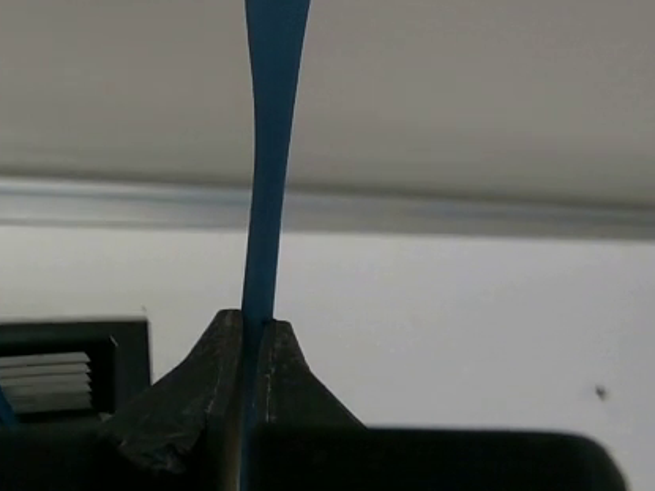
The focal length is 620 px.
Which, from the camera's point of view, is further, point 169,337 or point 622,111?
point 622,111

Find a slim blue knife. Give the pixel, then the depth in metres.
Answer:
(276, 117), 0.120 metres

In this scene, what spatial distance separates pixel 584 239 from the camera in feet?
1.952

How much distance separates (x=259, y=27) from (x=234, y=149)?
14.87 inches

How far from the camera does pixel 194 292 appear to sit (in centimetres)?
44.0

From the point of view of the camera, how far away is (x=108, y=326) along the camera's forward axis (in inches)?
10.70

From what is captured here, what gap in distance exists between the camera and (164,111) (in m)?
0.440

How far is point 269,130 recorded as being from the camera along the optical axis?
121 millimetres

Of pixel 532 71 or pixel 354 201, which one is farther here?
pixel 354 201

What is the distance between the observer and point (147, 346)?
0.899 feet

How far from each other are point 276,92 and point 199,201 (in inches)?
15.31

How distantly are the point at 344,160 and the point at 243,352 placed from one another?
39.4cm

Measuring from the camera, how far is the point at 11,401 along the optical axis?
0.899ft

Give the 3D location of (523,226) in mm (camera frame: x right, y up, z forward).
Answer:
(178, 17, 581)

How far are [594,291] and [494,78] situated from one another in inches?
8.56

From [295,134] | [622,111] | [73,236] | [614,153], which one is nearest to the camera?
[73,236]

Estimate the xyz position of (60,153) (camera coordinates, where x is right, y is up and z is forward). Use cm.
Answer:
(-20.4, 7.0, 46.2)

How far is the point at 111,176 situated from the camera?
0.491 m
